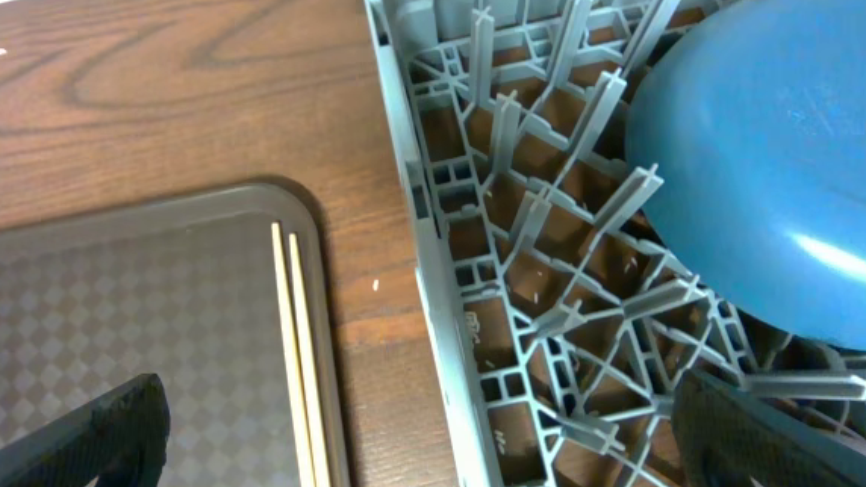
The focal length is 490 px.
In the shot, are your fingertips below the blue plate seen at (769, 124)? yes
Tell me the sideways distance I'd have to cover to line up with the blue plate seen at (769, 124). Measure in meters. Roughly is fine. right by 0.15 m
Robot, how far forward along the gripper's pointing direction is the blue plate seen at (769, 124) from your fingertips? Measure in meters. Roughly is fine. 0.15 m
